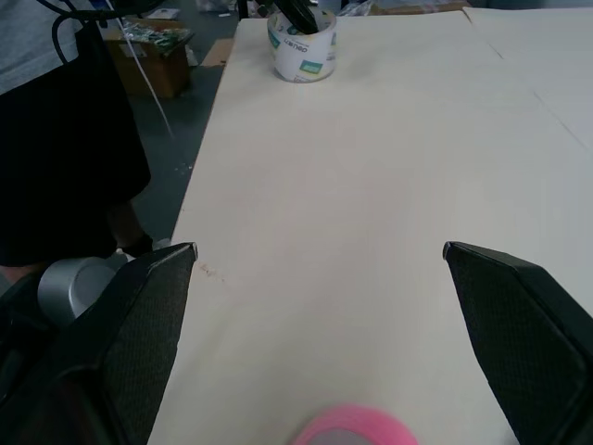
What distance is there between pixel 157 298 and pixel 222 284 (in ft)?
0.677

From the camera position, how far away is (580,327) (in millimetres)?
60

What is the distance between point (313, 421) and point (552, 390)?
158 mm

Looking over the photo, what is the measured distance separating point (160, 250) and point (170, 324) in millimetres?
18

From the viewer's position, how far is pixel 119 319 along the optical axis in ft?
0.201

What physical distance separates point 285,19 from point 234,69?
0.394 feet

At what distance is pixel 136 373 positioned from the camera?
0.065 m

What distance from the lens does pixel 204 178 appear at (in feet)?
1.217

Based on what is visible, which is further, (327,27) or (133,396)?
(327,27)

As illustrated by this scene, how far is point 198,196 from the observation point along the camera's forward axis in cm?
35.4

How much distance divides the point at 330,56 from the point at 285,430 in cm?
44.1

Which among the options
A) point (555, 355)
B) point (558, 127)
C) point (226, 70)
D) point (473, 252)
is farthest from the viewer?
point (226, 70)

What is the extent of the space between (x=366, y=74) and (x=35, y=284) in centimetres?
47.9

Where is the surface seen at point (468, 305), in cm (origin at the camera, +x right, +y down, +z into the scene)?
(4.4, 2.1, 9.1)

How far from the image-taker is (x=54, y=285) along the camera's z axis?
38.4 cm

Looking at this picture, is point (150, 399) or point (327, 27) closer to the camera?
point (150, 399)

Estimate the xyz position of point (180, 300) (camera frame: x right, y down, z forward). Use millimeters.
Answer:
(-28, 20, 91)

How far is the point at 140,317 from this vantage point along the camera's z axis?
67 millimetres

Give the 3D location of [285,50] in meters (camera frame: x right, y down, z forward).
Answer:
(-0.007, -0.217, 0.460)

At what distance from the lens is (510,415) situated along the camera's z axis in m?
0.073

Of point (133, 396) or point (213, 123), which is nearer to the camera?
point (133, 396)

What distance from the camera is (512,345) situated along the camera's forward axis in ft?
0.235

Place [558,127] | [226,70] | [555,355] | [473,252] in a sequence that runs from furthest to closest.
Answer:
1. [226,70]
2. [558,127]
3. [473,252]
4. [555,355]
